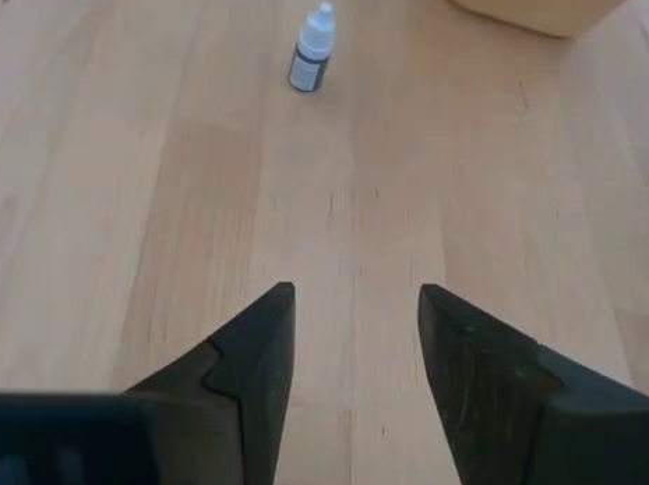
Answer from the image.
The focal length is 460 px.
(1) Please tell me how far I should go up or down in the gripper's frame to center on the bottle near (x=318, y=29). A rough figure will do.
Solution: up by 7 cm
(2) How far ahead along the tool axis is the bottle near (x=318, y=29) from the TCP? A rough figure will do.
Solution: 15 cm
